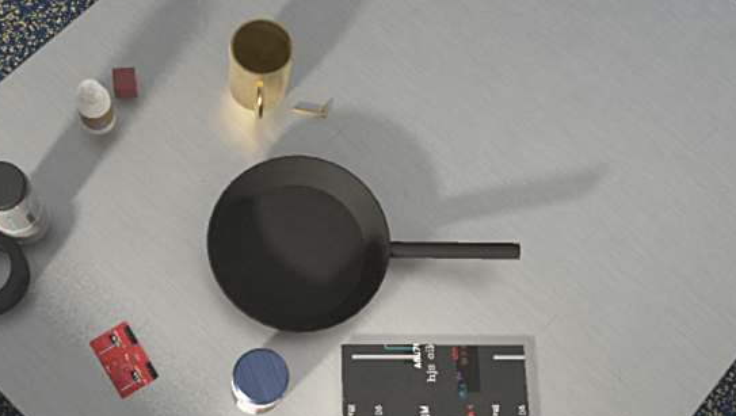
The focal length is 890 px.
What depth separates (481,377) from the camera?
1.167 m

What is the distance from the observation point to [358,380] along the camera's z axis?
1139 millimetres

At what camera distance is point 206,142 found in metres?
1.218

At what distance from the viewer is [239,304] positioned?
3.660 ft

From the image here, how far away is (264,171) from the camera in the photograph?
1.183 metres

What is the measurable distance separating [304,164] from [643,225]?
0.487 metres

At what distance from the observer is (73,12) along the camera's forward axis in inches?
86.95

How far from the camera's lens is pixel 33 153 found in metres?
1.173

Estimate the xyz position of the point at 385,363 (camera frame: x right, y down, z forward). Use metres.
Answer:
(0.023, 0.202, 1.151)

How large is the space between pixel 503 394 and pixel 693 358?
0.274 m

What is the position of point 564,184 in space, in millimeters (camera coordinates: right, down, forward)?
(277, -32, 1284)

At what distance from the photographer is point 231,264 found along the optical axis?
116.5 cm

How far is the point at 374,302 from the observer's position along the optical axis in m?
1.185

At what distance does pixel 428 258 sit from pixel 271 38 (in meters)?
0.365

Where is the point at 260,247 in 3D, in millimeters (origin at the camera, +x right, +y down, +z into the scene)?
(-143, 53, 1179)
